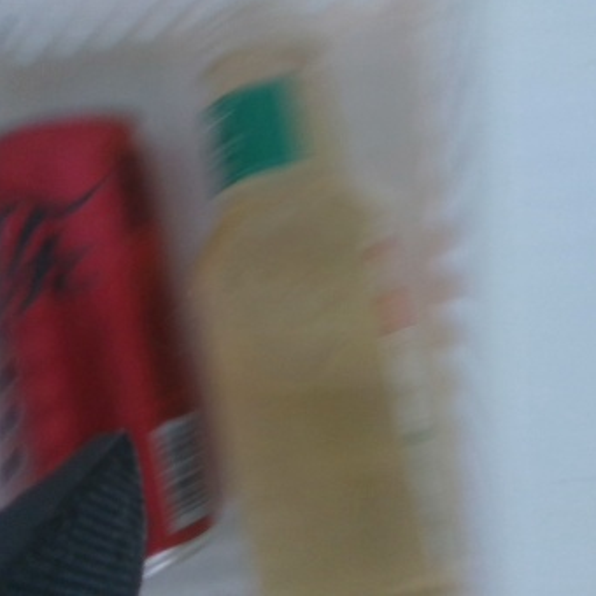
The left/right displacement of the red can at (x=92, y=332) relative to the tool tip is 3.3 in to the left.
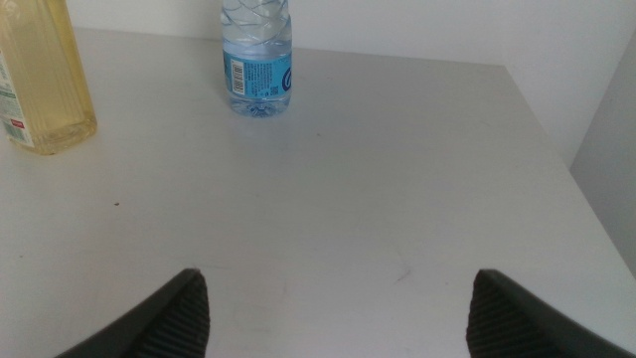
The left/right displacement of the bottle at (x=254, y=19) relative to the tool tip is 2.5 in to the left.
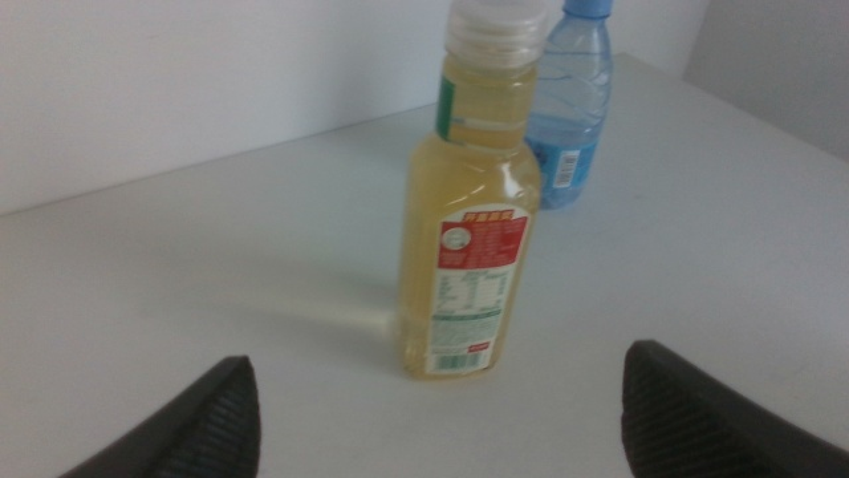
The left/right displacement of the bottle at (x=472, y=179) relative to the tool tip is 0.7 in to the right.
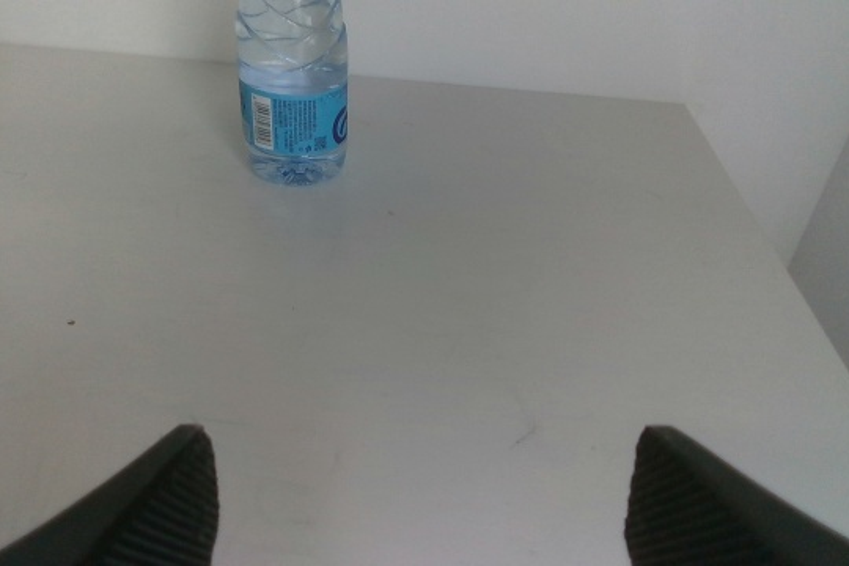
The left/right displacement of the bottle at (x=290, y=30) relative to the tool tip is 2.5 in to the left.
